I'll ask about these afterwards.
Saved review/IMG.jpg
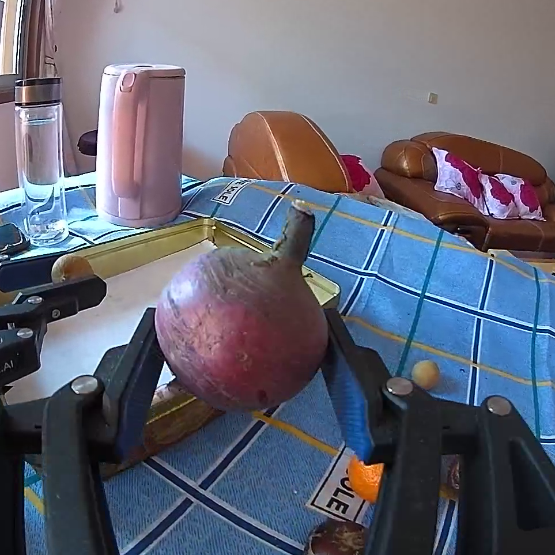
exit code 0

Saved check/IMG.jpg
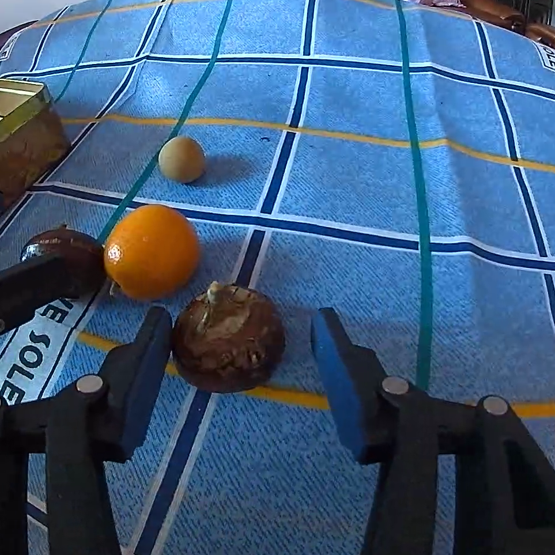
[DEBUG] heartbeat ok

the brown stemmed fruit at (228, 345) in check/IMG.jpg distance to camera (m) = 0.102
